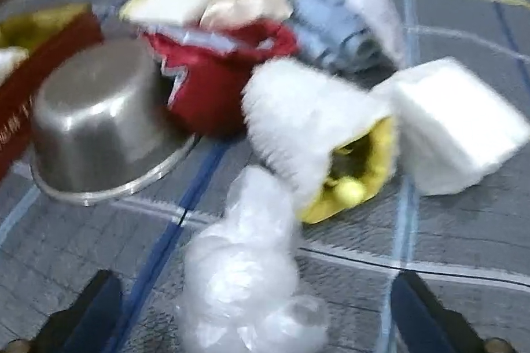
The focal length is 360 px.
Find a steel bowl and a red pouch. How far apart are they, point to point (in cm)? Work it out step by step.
Steel bowl: pixel (105, 135), depth ≈ 17.3 cm
Red pouch: pixel (211, 65), depth ≈ 17.6 cm
Gap across the image ≈ 6.6 cm
Depth gap = 17.6 − 17.3 = 0.3 cm
Straight-line distance = √(gap across the image² + depth gap²) = √(6.6² + 0.3²) = 6.6 cm
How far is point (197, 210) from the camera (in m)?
0.17
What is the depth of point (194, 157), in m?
0.20
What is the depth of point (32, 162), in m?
0.21
